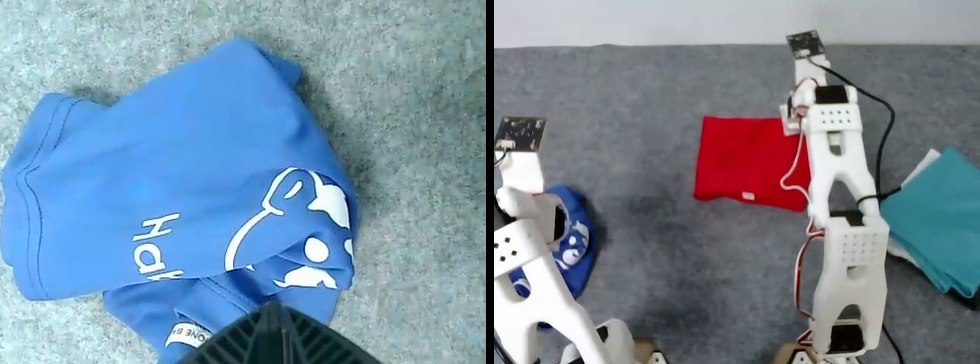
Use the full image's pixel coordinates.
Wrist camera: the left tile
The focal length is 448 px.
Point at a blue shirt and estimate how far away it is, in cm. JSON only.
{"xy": [181, 190], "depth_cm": 21.3}
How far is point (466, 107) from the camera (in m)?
0.230
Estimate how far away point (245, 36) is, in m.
0.238
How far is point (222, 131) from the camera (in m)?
0.208
